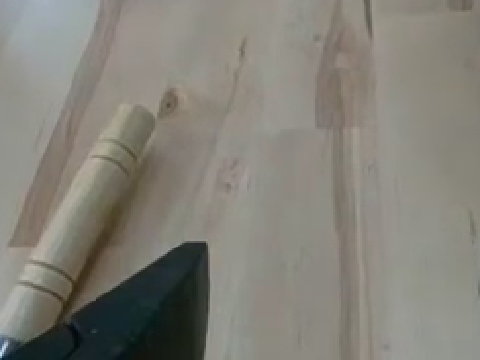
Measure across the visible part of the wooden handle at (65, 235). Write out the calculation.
Real size ≈ 1.6 cm
Edges: (46, 225), (90, 249)
Size in pixels = √((90 - 46)² + (249 - 225)²) = 50 px
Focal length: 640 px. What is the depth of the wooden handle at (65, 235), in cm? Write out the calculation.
Distance from the camera = focal length × real size / size in pixels = 640 × 1.6 / 50 = 20.5 cm
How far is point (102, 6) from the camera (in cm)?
31.5
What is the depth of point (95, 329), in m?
0.073
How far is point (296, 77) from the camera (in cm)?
25.9
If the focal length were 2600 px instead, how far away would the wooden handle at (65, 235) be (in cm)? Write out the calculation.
Distance from the camera = focal length × real size / size in pixels = 2600 × 1.6 / 50 = 83.2 cm
